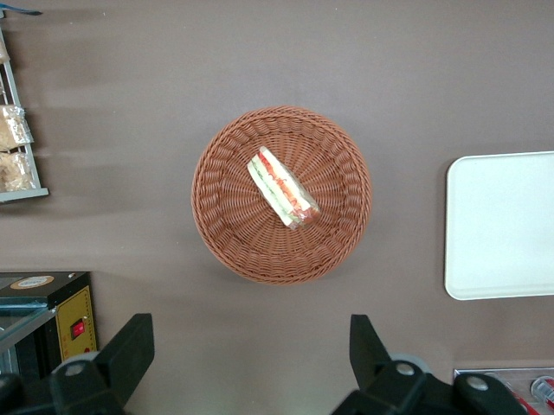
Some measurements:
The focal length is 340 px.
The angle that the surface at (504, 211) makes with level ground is 0°.
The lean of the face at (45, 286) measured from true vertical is 2°.
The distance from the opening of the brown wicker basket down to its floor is 0.05 metres.
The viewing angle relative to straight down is 9°.
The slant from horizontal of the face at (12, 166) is 15°.
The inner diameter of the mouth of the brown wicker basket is 0.28 metres.
